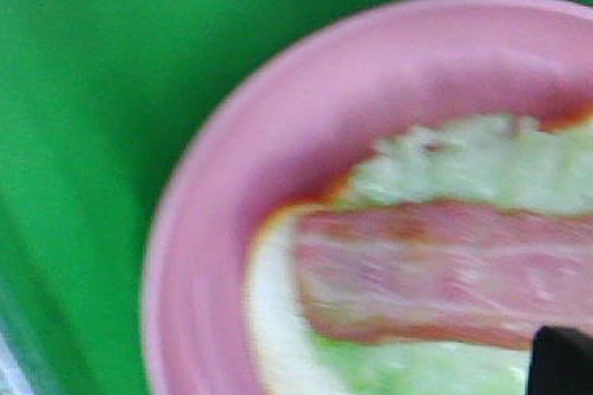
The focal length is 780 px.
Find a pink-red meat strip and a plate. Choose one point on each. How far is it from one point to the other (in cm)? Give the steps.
Pink-red meat strip: pixel (466, 272), depth ≈ 23.9 cm
Plate: pixel (428, 61), depth ≈ 24.4 cm
Offset in the image plane ≈ 6.6 cm
Depth offset = 24.4 - 23.9 = 0.5 cm
Distance = sqrt(offset in the image plane^2 + depth offset^2) = sqrt(6.6^2 + 0.5^2) = 6.6 cm
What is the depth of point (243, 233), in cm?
26.0
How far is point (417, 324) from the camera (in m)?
0.24
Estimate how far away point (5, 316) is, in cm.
28.0
